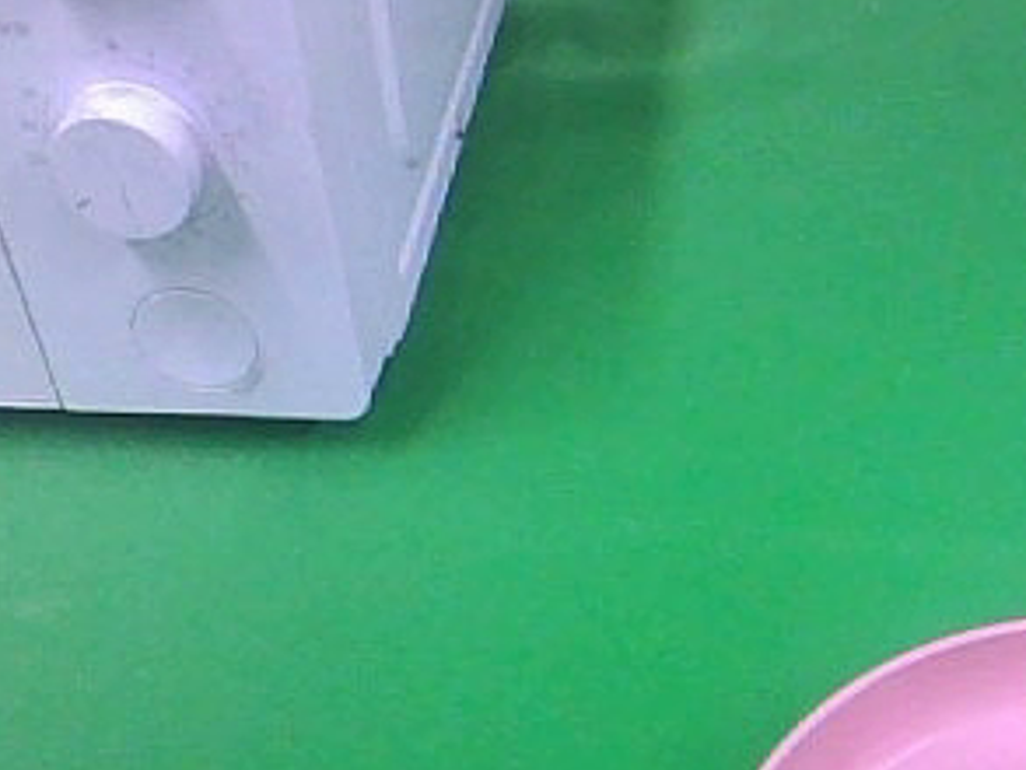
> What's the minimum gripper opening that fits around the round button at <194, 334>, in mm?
To fit around the round button at <194, 334>, the fingers should spread 36mm.
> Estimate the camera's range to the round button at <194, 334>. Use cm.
Relative to the camera, the round button at <194, 334> sits at a depth of 51cm.
